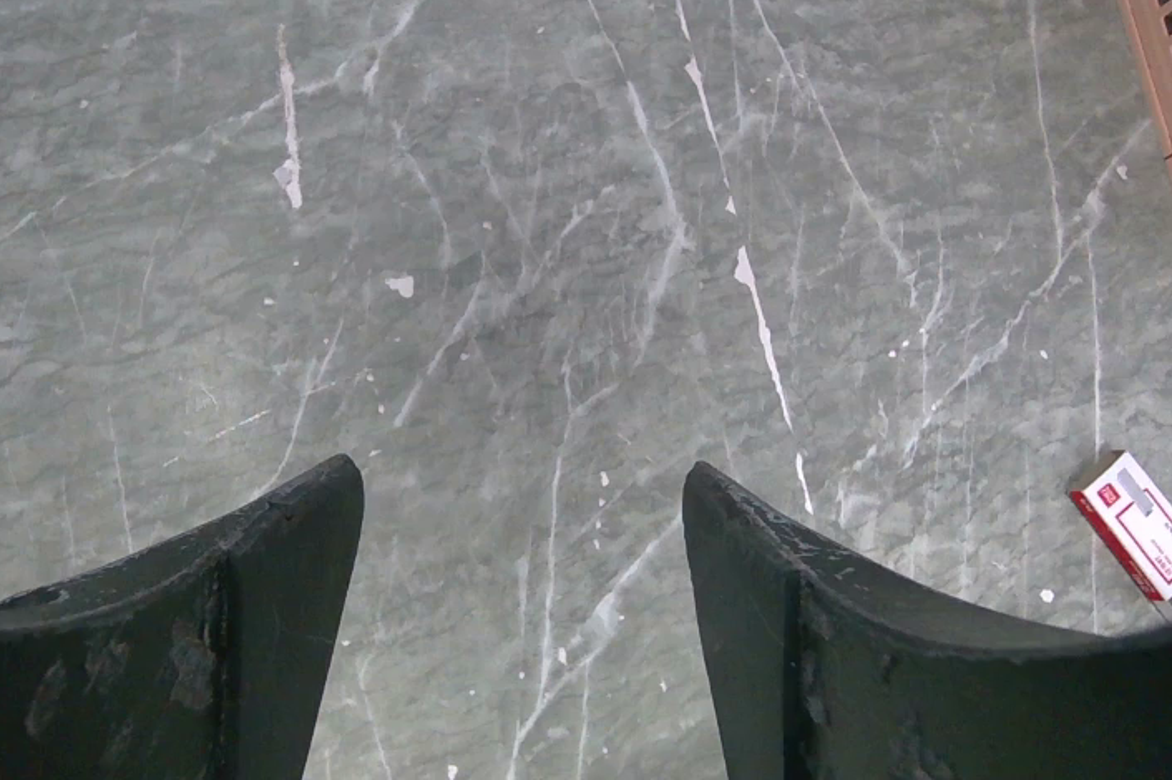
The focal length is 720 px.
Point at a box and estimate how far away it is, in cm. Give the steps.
Position in the image: (1129, 513)
Opposite edges: (1109, 550), (1169, 503)
Apparent size = sqrt((1169 - 1109)**2 + (550 - 503)**2) = 76 px
Physical size ~ 4.1 cm
Depth = focal length * physical size / apparent size = 720 * 4.1 / 76 = 38.8 cm
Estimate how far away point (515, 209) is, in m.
0.37
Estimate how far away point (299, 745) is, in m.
0.11
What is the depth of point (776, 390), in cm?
36.8
